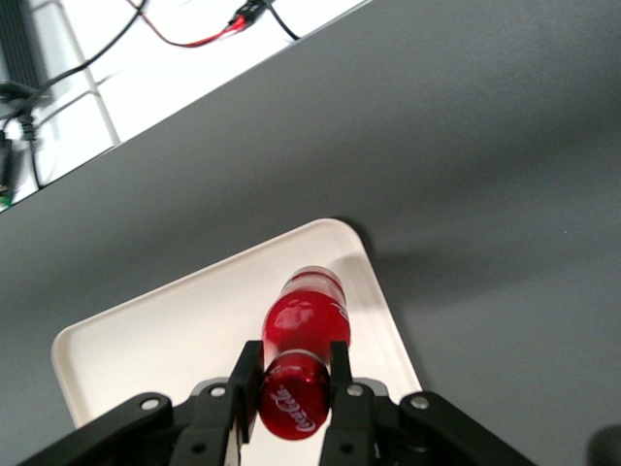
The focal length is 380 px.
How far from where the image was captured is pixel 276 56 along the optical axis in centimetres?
35.4

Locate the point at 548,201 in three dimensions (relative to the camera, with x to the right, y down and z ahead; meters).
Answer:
(0.194, -0.027, 0.307)

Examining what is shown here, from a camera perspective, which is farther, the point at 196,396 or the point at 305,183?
the point at 305,183

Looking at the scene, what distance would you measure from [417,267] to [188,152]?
0.814ft

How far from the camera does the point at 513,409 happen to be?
31.8 cm

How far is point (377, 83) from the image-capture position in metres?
0.334

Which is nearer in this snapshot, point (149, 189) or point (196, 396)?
point (196, 396)

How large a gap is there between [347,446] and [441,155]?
0.290 meters

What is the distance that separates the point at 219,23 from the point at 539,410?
47.3cm

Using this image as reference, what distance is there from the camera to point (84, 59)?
42.2 centimetres

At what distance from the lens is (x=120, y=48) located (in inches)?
16.20

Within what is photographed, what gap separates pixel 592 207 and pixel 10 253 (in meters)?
0.588

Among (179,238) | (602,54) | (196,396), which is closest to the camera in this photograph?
(196,396)

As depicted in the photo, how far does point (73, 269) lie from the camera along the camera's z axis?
40.6 cm

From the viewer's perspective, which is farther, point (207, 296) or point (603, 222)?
point (207, 296)

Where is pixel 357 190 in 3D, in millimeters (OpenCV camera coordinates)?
(39, -39, 340)

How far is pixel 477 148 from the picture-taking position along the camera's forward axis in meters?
0.318

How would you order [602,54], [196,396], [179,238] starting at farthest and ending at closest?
[179,238] > [602,54] > [196,396]

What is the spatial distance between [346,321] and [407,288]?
15.7 cm

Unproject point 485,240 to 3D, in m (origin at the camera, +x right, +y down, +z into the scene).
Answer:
(0.146, 0.006, 0.318)

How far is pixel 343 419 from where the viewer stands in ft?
0.302

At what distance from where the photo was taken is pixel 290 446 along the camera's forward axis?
357 mm

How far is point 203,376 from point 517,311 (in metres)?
0.301
